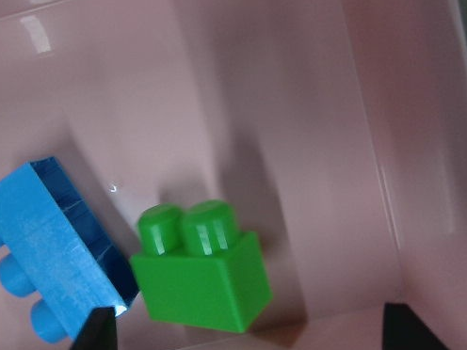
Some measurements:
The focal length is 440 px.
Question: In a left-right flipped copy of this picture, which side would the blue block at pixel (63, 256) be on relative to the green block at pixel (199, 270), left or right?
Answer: right

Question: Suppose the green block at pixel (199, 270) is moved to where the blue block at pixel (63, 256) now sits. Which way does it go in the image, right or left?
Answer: left

